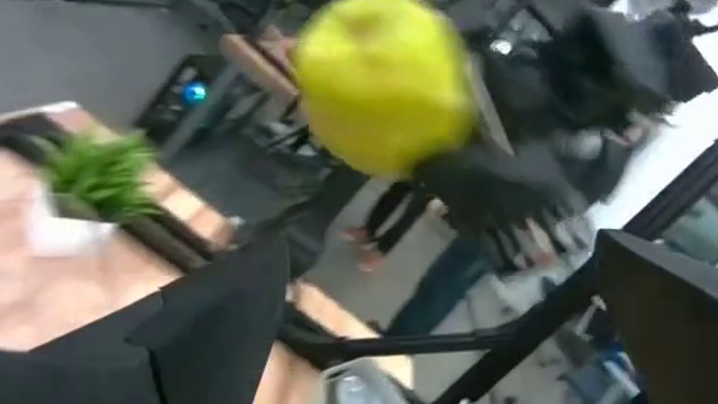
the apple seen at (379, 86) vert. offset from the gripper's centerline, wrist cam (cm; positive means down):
-2.4
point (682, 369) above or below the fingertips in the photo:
below
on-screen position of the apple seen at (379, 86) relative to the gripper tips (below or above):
above
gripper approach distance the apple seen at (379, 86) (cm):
8.0
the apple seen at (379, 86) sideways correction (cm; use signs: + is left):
+2.0
